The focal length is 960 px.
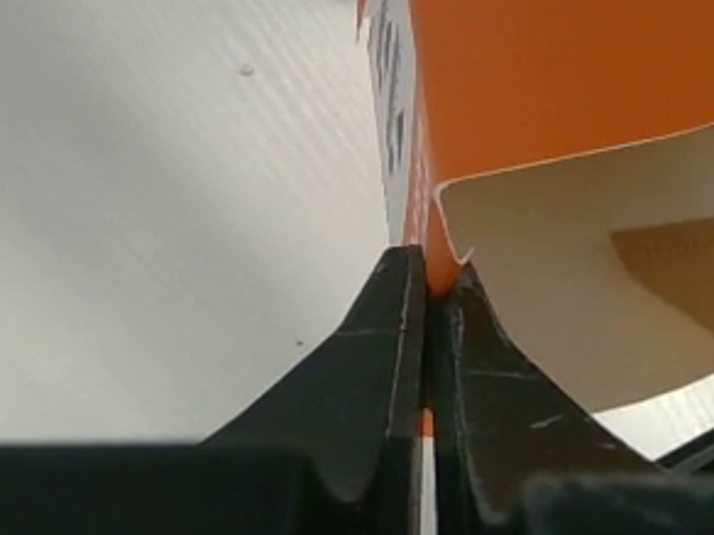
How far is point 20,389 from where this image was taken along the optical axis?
1.059 ft

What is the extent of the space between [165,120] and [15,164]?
4.5 cm

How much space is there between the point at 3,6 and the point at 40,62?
1.8 centimetres

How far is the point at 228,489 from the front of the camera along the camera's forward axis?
1.37 inches

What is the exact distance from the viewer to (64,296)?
1.002ft

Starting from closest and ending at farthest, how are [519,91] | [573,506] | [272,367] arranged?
[573,506] < [519,91] < [272,367]

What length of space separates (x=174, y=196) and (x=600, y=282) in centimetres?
15.0

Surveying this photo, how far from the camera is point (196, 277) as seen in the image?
306mm

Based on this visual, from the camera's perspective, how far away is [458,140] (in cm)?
12.7

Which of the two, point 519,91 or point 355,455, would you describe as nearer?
point 355,455

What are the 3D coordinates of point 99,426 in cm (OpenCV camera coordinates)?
(-8.6, 5.3, 33.5)

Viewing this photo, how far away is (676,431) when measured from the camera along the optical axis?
36.7cm

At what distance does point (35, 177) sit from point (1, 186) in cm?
1.0

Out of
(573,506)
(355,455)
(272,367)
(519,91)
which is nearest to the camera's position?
(573,506)

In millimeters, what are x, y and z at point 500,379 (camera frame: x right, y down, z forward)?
(14, 11, 95)

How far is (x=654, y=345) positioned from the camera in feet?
0.566

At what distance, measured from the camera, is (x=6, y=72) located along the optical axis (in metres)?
0.264

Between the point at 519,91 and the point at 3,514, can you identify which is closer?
the point at 3,514

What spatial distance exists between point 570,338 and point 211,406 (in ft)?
0.623

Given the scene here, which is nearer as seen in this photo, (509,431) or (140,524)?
(140,524)

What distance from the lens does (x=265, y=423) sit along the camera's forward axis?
8.7 cm

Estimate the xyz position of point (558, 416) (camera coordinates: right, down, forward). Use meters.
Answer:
(0.018, 0.013, 0.086)

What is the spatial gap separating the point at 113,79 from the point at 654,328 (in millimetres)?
167
